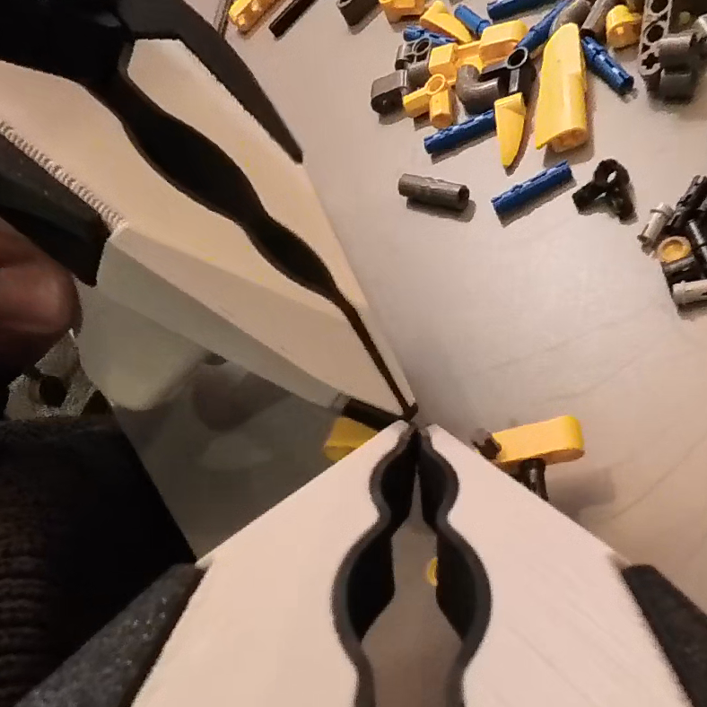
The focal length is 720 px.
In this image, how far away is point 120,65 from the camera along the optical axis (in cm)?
17.2

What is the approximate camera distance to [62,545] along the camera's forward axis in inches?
8.20

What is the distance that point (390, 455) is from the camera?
121mm

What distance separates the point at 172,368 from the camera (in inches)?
6.64

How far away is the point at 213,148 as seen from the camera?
171mm

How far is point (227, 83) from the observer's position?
189 mm

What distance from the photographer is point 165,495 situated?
0.784ft

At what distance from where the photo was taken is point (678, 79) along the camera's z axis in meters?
0.206

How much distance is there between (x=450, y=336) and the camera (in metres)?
0.211
